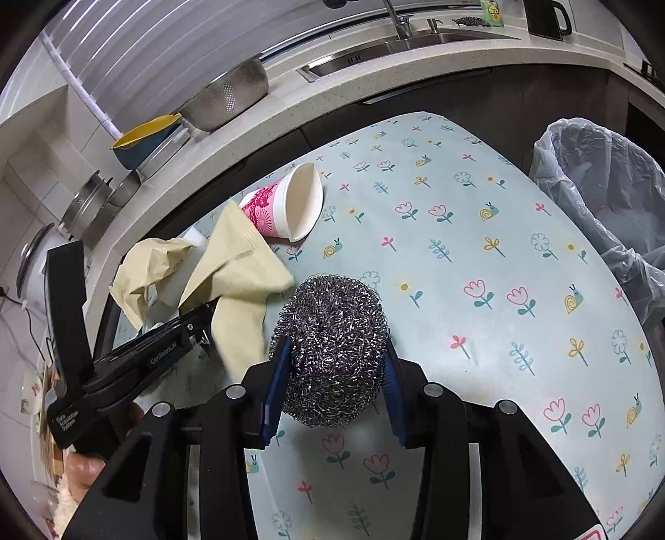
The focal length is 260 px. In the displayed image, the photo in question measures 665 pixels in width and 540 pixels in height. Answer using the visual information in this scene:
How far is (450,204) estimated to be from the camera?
0.196 meters

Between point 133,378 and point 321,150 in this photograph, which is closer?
point 133,378

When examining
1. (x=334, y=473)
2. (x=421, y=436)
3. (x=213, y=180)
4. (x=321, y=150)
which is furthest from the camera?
(x=213, y=180)

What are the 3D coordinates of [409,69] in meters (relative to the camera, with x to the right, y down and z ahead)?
(0.125, -0.348, 0.306)

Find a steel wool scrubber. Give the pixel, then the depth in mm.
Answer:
(333, 353), 108 mm

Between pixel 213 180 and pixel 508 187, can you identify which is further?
pixel 213 180

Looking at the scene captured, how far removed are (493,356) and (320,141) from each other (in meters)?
0.417

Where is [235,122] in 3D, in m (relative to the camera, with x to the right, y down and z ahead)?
(-0.215, -0.342, 0.454)

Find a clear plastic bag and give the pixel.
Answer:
[599,208]

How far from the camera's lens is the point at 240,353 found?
183 mm

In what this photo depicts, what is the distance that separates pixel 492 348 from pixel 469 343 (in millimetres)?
16

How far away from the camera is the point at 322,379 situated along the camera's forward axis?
0.345 feet

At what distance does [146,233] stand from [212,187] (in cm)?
19.8

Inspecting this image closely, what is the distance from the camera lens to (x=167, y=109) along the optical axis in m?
0.682

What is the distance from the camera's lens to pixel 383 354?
10.8cm

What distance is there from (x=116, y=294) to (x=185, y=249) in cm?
12.4

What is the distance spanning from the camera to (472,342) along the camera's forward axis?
13.7 cm

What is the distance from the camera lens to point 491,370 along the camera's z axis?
12.3 centimetres

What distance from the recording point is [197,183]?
0.398m
